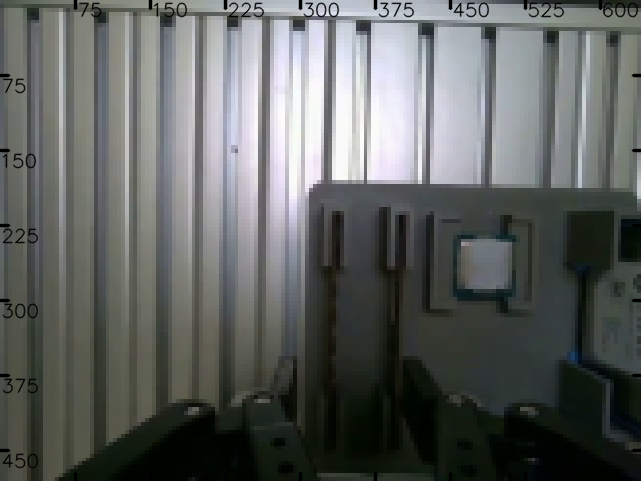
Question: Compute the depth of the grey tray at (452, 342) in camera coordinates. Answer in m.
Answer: 0.244

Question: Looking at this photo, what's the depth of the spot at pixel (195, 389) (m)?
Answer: 0.248

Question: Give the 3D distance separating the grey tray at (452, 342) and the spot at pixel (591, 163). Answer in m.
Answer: 0.144

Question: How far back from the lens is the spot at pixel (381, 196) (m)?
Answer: 0.239

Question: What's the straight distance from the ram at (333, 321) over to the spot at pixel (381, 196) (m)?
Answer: 0.080

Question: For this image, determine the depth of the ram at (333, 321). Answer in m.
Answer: 0.238

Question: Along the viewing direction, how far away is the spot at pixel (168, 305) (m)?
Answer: 0.247

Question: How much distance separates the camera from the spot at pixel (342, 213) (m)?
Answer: 0.218

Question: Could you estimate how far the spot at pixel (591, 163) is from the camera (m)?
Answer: 0.248

